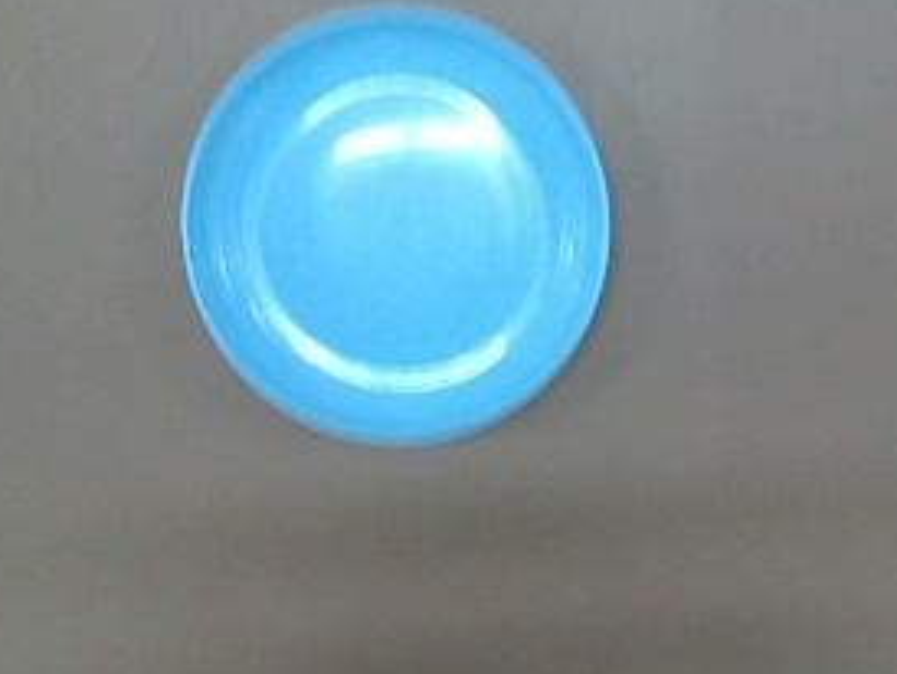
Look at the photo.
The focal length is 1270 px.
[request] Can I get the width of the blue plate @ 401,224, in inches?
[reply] 7.8in
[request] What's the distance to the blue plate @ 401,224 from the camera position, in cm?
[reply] 59.9cm
